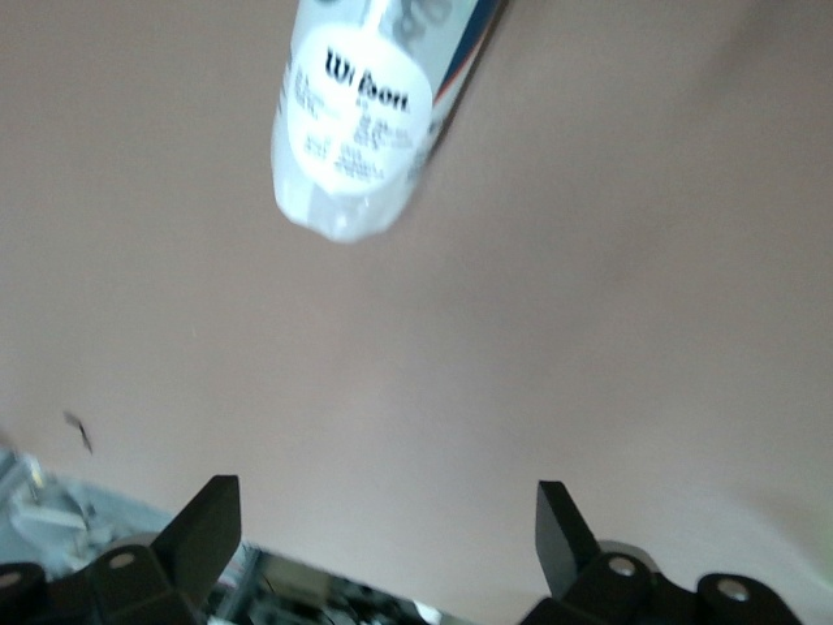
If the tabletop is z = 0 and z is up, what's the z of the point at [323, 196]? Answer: It's 0.075 m up.
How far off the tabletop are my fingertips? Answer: The drop is 0.194 m.
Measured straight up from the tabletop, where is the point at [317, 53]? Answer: Its height is 0.075 m.
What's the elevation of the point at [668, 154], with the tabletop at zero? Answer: It's 0.000 m up.
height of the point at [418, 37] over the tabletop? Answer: Its height is 0.072 m.
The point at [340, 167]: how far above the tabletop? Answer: Its height is 0.076 m.
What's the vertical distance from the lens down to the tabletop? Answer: The camera is at 0.263 m.
